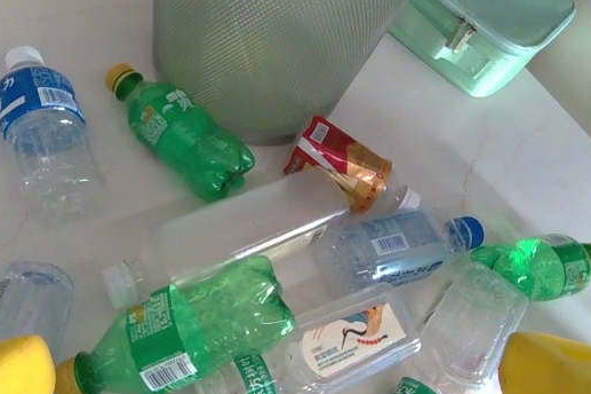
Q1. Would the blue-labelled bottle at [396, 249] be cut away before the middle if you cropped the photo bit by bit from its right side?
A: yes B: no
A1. A

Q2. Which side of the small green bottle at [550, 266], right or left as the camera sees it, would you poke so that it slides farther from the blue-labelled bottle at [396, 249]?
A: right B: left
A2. B

